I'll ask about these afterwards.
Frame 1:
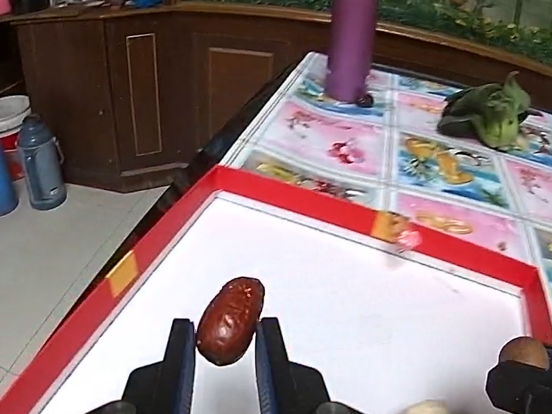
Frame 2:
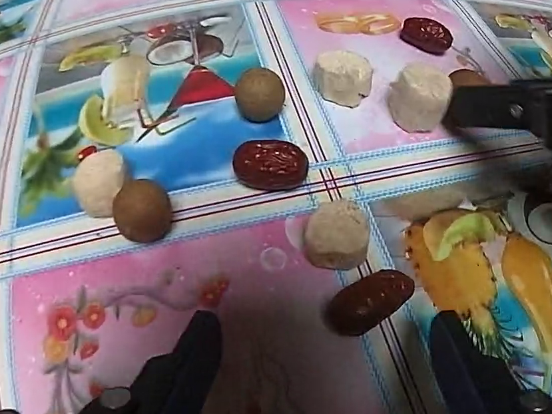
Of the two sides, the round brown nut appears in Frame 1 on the right.
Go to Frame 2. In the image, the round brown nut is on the left.
